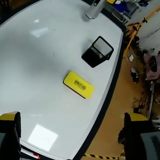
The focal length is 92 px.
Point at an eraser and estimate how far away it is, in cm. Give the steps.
Position in the image: (79, 84)
Edges: (66, 76), (92, 94)
Span in the image = sqrt((92 - 66)^2 + (94 - 76)^2) = 32 px
Physical span: about 11.1 cm
Depth = focal length * physical span / span in the image = 92 * 11.1 / 32 = 31.9 cm
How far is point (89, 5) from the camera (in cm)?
55.3
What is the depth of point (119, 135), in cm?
117.8
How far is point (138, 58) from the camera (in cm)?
196.1
